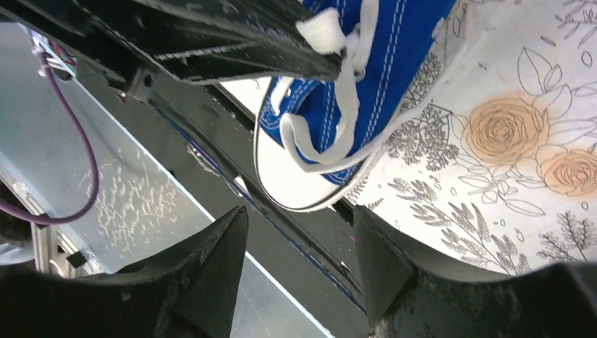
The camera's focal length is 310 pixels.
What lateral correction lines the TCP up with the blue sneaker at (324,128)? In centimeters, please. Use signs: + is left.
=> -1.4
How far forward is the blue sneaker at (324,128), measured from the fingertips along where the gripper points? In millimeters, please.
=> 50
